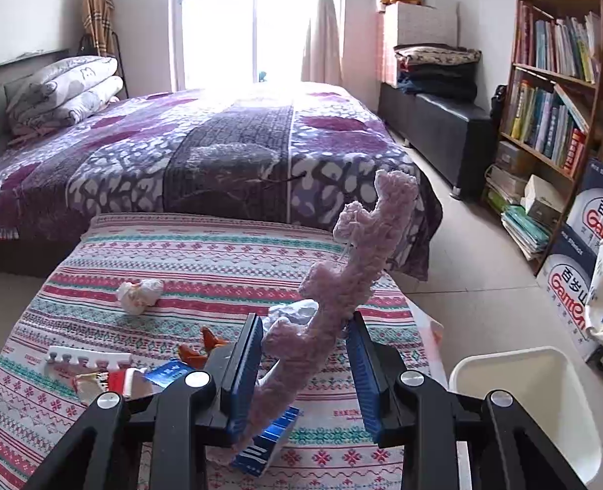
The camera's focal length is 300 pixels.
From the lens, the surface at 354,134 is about 0.719 m away.
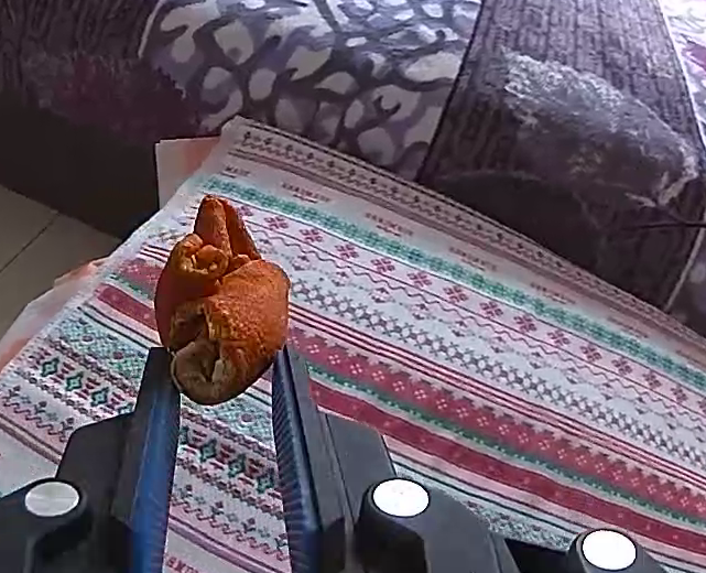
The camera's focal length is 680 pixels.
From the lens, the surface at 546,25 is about 0.674 m away.
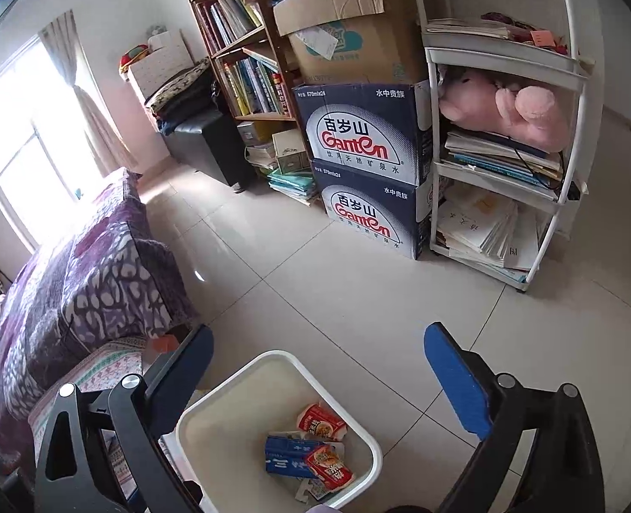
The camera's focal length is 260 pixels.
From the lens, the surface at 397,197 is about 0.603 m away.
